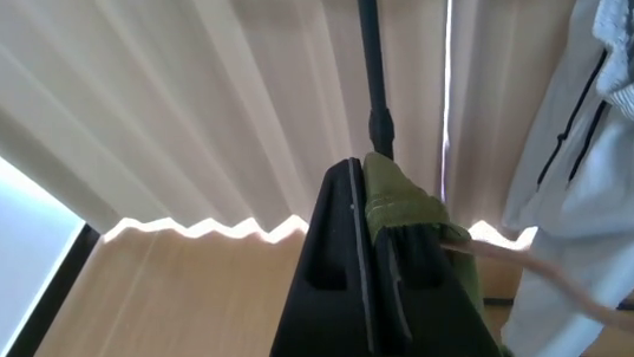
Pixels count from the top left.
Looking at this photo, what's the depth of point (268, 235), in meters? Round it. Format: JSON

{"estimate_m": 1.42}

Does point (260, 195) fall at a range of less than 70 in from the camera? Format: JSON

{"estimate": true}

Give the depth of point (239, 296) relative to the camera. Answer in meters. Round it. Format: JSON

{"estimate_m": 1.31}

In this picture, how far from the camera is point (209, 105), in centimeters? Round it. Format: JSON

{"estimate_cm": 94}

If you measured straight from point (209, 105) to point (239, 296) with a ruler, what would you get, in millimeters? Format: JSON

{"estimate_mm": 686}

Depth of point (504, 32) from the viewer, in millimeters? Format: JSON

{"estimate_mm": 655}

